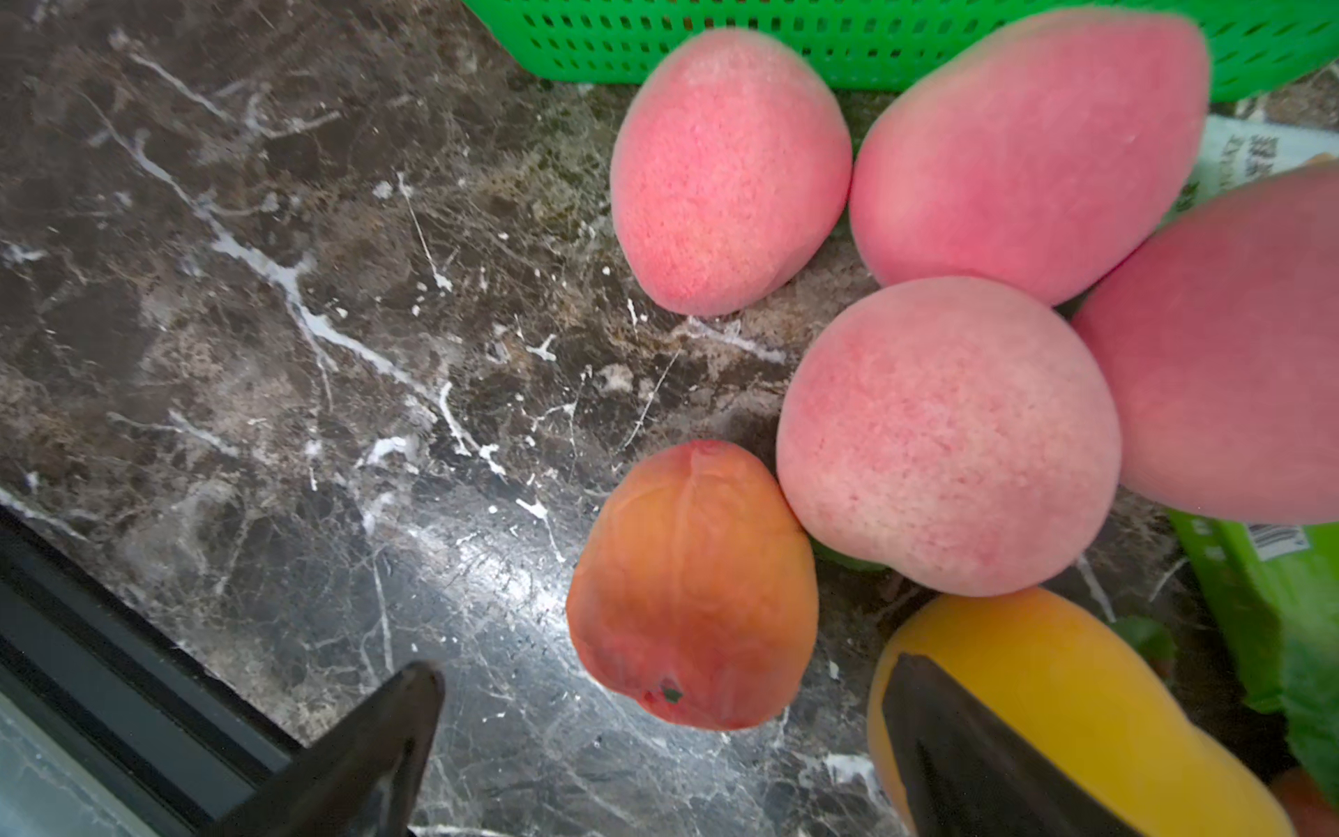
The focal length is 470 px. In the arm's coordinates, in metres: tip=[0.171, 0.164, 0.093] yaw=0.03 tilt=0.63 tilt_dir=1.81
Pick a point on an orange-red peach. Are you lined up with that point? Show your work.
Orange-red peach: at (692, 587)
Going straight down, the gripper lands at: (680, 655)
Error right in the image: about 0.002 m
Error up in the image: about 0.014 m
Image right, in the arm's axes = (cos(yaw), sin(yaw)) = (cos(0.03), sin(0.03)) = (1.000, 0.030)
Image up, in the arm's axes = (-sin(yaw), cos(yaw)) = (-0.030, 1.000)
Move = error right * image right + error up * image up = 0.002 * (1.000, 0.030) + 0.014 * (-0.030, 1.000) = (0.002, 0.014) m
Target = tip + move = (0.171, 0.164) + (0.002, 0.014) = (0.173, 0.178) m
Distance to move = sqrt(0.002^2 + 0.014^2) = 0.014 m
Lined up (within 0.02 m)? 0.014 < 0.02, so yes
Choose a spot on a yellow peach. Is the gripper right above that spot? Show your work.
Yellow peach: at (1086, 674)
Going straight down, the gripper lands at: (680, 655)
Error right in the image: about 0.090 m
Error up in the image: about -0.002 m
Image right, in the arm's axes = (cos(yaw), sin(yaw)) = (cos(0.03), sin(0.03)) = (1.000, 0.030)
Image up, in the arm's axes = (-sin(yaw), cos(yaw)) = (-0.030, 1.000)
Move = error right * image right + error up * image up = 0.090 * (1.000, 0.030) + (-0.002) * (-0.030, 1.000) = (0.090, 0.001) m
Target = tip + move = (0.171, 0.164) + (0.090, 0.001) = (0.261, 0.165) m
Distance to move = sqrt(0.090^2 + 0.001^2) = 0.090 m
Lined up (within 0.02 m)? 0.090 >= 0.02, so no
